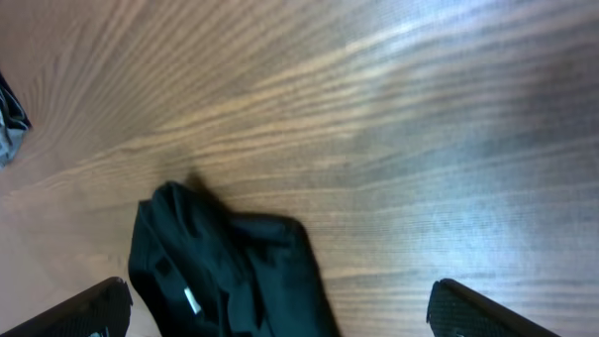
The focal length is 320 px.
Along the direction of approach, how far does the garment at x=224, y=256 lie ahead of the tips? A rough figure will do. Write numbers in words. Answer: Six inches.
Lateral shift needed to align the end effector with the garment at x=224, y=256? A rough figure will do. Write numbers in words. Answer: Left two inches.
